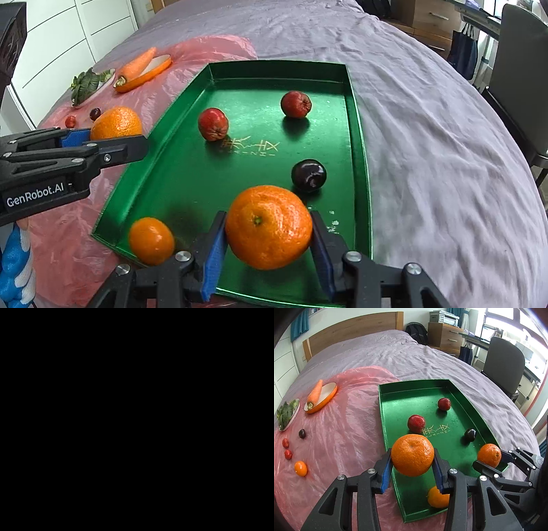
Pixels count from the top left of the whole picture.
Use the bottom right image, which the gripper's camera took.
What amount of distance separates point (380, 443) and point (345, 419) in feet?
0.346

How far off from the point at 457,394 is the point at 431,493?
0.263m

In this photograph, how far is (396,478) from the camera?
155 millimetres

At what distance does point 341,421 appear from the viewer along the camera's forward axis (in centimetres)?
20.7

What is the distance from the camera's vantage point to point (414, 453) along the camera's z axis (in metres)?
0.092

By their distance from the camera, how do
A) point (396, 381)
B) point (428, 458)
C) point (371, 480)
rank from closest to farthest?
point (371, 480) → point (428, 458) → point (396, 381)

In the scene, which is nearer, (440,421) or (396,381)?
(440,421)

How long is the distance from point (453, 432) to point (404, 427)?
10.7 centimetres

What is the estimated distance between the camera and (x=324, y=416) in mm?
225

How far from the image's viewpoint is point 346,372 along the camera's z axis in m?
0.326

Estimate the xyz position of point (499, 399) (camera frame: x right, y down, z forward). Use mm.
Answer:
(343, -94, 295)

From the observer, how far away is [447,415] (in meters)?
0.245

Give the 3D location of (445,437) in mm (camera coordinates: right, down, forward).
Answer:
(70, 29, 208)

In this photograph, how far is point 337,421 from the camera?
209 mm

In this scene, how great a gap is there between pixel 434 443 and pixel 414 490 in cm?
9.5

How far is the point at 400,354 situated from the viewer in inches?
21.68

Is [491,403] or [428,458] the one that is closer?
[428,458]
